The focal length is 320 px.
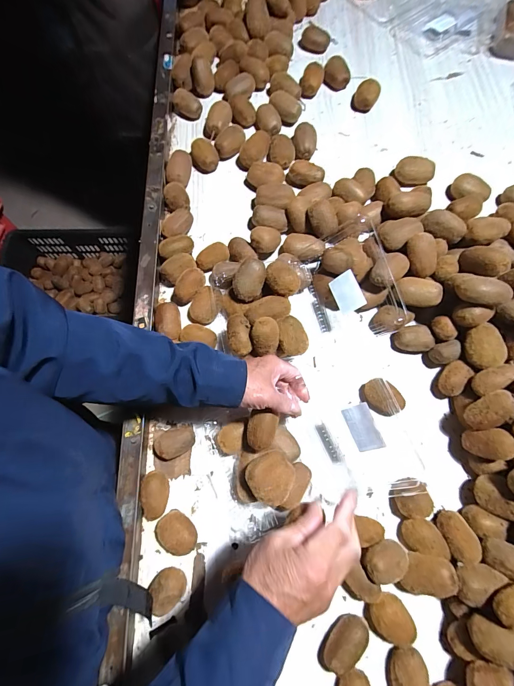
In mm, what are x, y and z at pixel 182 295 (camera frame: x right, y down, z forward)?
(-121, -77, 512)

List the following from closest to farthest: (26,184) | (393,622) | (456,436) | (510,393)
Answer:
(393,622)
(510,393)
(456,436)
(26,184)

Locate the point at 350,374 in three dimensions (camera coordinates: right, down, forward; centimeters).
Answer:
(15.7, 5.2, 53.1)

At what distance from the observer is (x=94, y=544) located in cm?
27.3

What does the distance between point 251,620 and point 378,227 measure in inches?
22.69

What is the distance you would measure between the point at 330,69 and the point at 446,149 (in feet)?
1.100

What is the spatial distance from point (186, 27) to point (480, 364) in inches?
43.41

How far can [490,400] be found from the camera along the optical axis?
1.424 ft

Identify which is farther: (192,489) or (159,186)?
(159,186)

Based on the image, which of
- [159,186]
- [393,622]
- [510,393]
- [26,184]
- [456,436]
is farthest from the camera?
[26,184]

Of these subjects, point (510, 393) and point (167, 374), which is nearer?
point (167, 374)

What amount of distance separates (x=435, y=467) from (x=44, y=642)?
1.641 feet

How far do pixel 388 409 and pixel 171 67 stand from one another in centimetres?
90.1

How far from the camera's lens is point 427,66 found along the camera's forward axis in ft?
2.765

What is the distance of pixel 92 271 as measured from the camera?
124.1 centimetres

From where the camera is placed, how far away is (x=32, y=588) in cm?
19.7

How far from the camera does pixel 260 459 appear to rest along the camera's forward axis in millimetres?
414

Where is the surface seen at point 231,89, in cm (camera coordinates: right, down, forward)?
(-5.7, -57.6, 71.7)

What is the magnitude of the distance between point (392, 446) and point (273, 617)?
11.83 inches

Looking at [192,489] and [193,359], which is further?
[192,489]

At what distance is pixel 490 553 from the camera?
1.351 feet

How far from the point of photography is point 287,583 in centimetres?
28.0

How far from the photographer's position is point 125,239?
123.4cm
